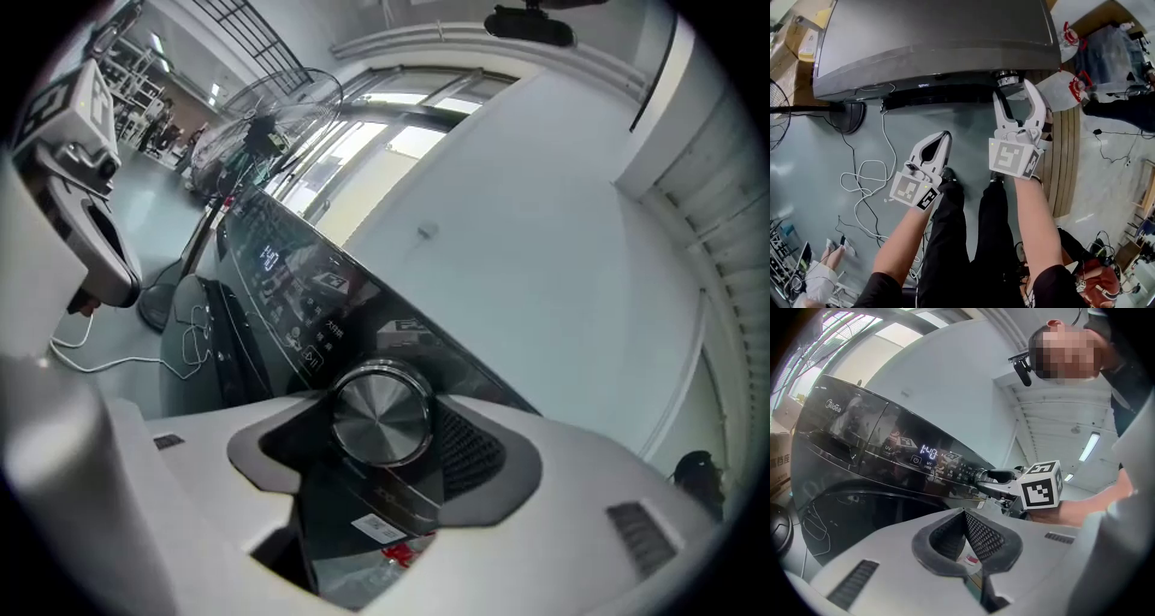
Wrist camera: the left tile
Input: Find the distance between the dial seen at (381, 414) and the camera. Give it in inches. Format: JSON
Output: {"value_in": 3.5}
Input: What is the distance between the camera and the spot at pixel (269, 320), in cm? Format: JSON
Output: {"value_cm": 13.9}
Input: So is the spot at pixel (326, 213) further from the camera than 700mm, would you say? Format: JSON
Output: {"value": true}
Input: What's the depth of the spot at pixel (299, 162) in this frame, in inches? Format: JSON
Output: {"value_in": 80.8}
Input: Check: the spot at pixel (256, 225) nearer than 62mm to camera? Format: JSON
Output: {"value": false}
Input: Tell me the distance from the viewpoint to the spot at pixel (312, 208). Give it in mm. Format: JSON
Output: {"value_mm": 1755}
